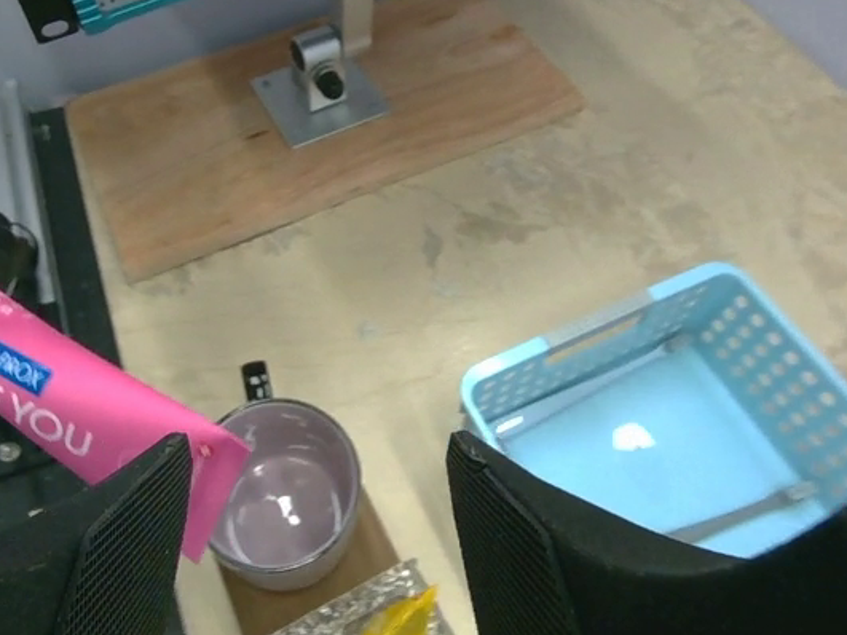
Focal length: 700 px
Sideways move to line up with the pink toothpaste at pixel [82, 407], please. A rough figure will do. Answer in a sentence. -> Centering the tool tip on the pink toothpaste at pixel [82, 407] calls for a sideways translation of 6 centimetres to the left.
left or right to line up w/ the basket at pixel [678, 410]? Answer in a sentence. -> The basket at pixel [678, 410] is positioned to the gripper's right.
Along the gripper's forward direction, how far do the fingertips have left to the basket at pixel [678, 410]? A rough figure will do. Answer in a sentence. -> Looking down the gripper's axis, the fingertips are behind the basket at pixel [678, 410] by 20 centimetres.
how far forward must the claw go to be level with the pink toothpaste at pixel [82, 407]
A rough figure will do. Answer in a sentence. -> Along the gripper's pointing direction, the pink toothpaste at pixel [82, 407] lies ahead of the fingertips by 3 centimetres.
